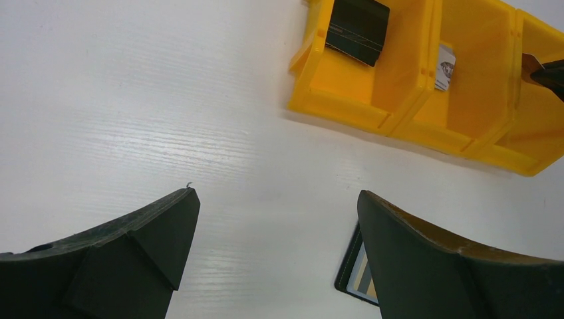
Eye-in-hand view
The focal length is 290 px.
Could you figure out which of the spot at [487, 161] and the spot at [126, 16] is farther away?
spot at [487, 161]

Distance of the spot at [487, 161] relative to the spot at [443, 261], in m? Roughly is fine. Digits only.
0.37

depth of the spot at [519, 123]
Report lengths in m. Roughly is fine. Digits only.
0.41

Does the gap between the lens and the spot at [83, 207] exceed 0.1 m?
Yes.

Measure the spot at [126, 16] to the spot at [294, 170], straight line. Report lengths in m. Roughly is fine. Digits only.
0.22

